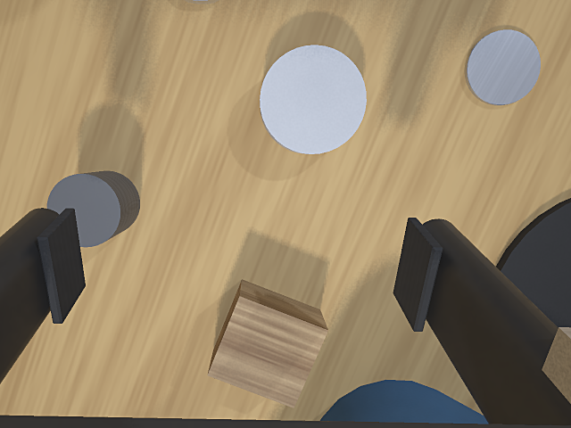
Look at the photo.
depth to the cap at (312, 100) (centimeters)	14.4
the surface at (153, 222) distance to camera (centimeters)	16.0
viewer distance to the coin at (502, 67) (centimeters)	15.8
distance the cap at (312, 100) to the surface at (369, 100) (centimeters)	2.6
